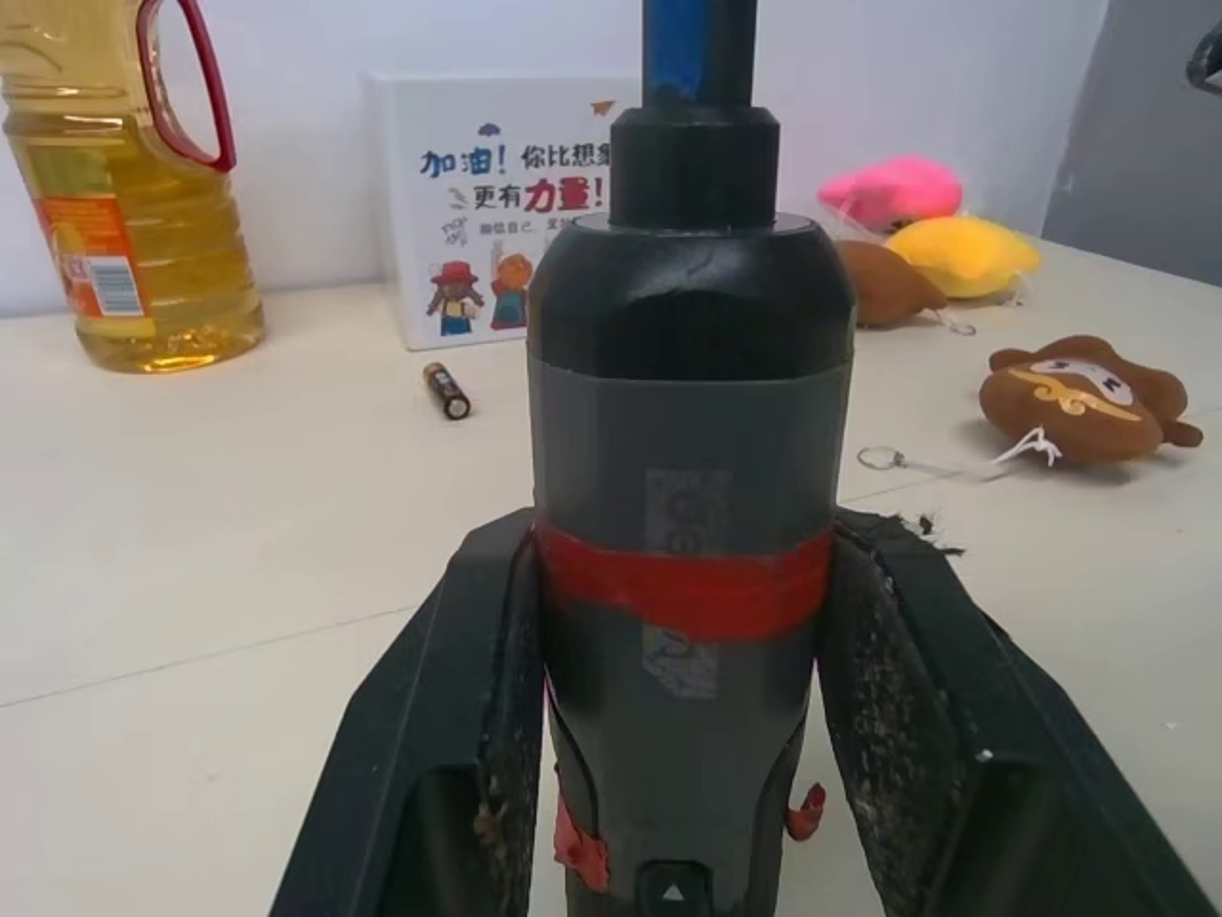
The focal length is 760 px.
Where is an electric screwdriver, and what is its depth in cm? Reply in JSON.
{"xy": [688, 383], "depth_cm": 6.9}
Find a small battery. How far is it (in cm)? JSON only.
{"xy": [443, 392], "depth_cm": 37.6}
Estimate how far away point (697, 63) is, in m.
0.07
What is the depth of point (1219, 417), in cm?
39.4
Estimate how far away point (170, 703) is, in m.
0.21
